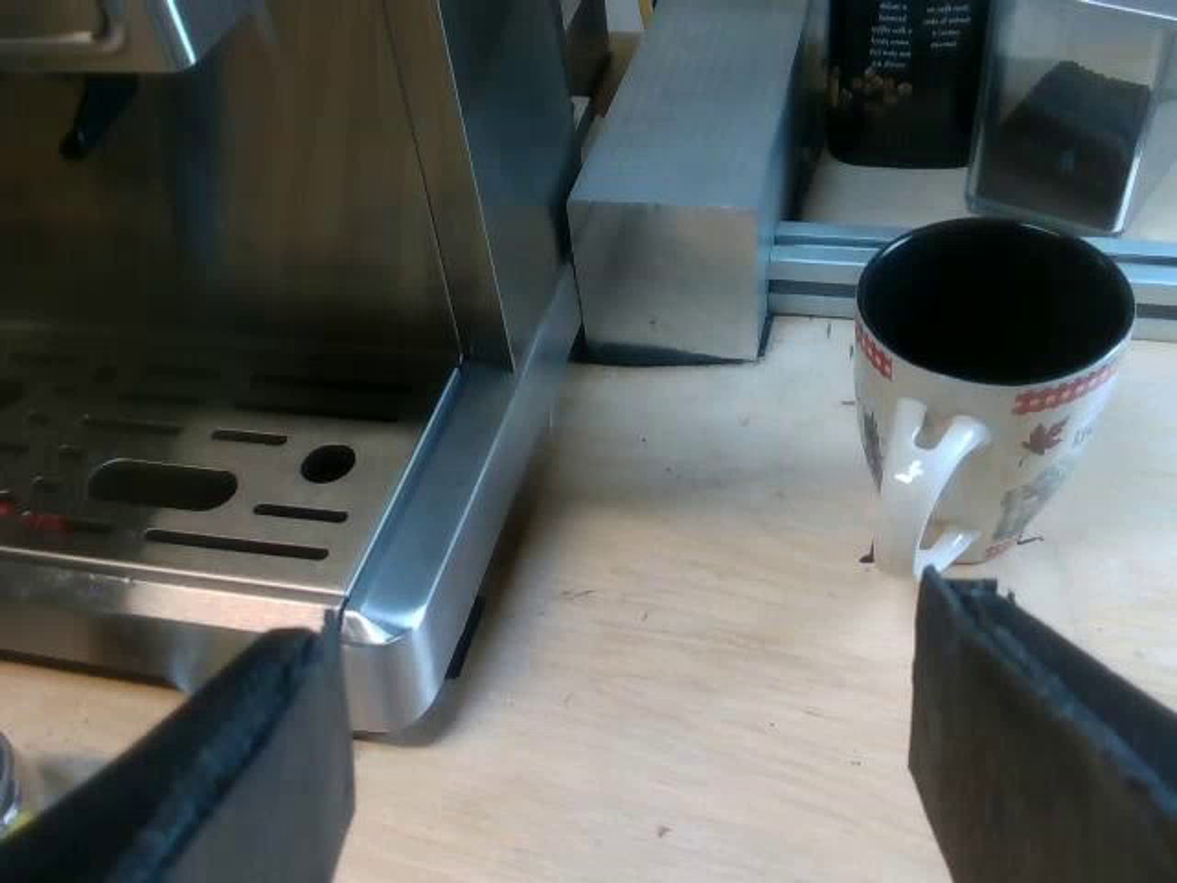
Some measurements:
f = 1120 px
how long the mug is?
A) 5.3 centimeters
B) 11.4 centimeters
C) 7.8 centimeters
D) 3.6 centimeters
B
